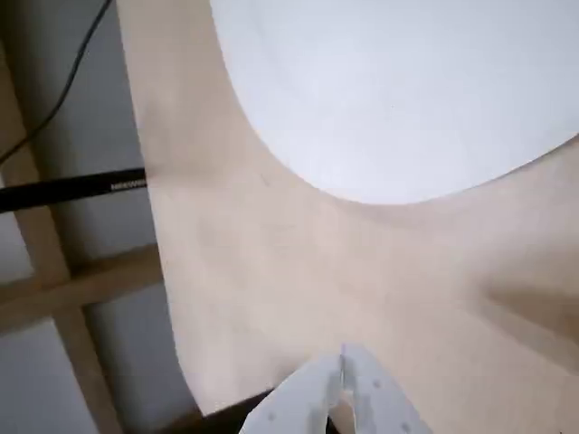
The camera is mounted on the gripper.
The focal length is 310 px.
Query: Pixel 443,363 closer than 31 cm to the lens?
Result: yes
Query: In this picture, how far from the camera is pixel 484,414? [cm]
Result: 11.9 cm
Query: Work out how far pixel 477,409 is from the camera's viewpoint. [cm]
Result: 12.1 cm
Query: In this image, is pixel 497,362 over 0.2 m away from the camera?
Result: no
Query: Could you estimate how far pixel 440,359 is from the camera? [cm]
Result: 12.8 cm
